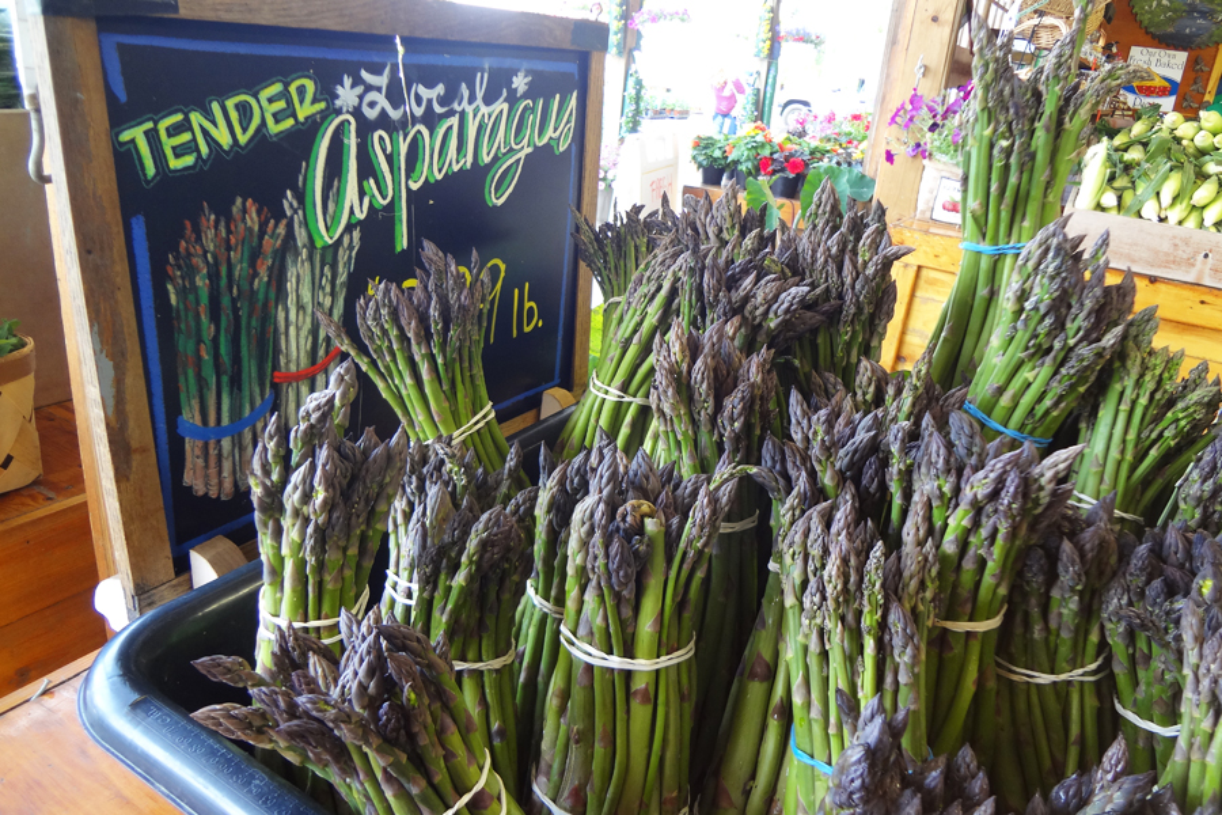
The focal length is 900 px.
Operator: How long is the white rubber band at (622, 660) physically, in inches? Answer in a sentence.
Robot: The physical length of the white rubber band at (622, 660) comes to roughly 3.0 in.
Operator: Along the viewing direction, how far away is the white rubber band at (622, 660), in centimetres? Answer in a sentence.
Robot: The white rubber band at (622, 660) lies at roughly 53.6 cm from the camera.
